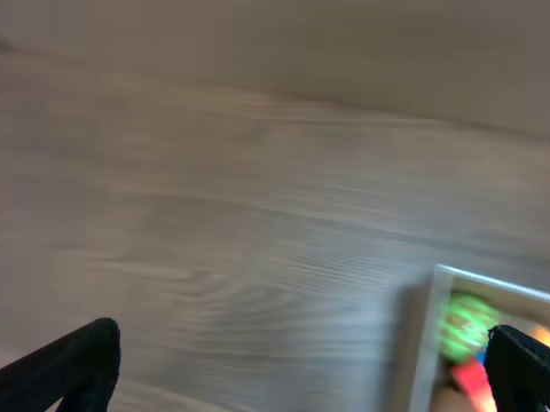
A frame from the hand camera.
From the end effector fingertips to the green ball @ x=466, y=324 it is 28.8 centimetres.
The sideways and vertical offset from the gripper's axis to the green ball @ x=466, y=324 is 14.4 centimetres to the right and 17.0 centimetres down.
